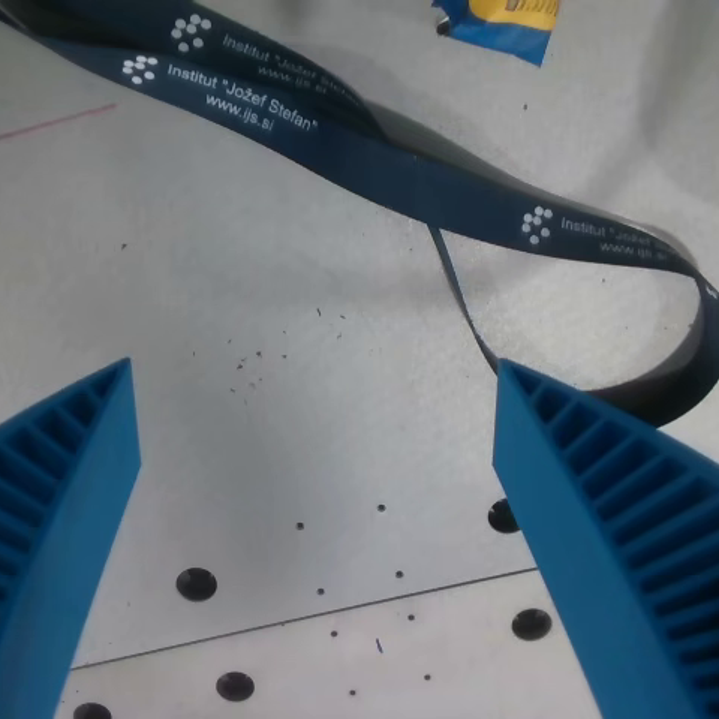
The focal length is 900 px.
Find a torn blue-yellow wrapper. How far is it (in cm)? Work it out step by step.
Position in the image: (496, 23)
Endpoints: (441, 32), (550, 32)
Apparent size = 550 - 441 = 109 px
Actual size: about 3.6 cm
Distance = focal length * actual size / apparent size = 900 * 3.6 / 109 = 29.7 cm
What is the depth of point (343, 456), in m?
0.379
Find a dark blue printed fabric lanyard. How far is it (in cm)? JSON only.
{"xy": [436, 158], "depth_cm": 32.4}
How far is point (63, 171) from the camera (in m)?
0.324
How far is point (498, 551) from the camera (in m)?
0.401
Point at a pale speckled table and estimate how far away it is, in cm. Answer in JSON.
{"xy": [286, 450], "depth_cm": 37.6}
